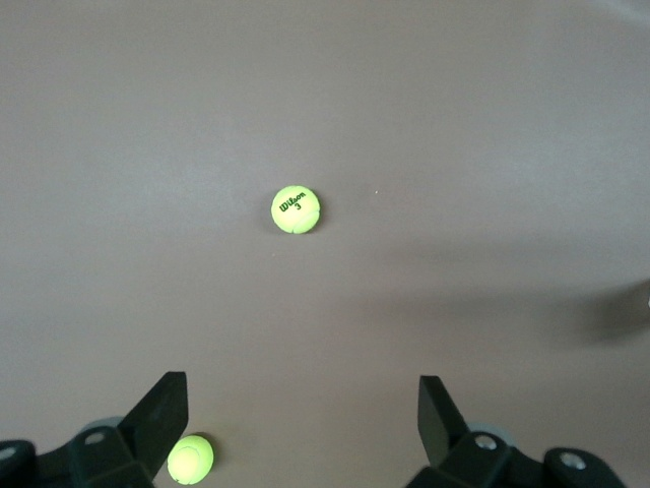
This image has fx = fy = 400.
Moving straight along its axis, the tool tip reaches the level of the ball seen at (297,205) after 38.0 cm.
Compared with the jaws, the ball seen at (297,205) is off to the left.
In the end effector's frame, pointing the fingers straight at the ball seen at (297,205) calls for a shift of 3.3 cm left and 8.7 cm up.
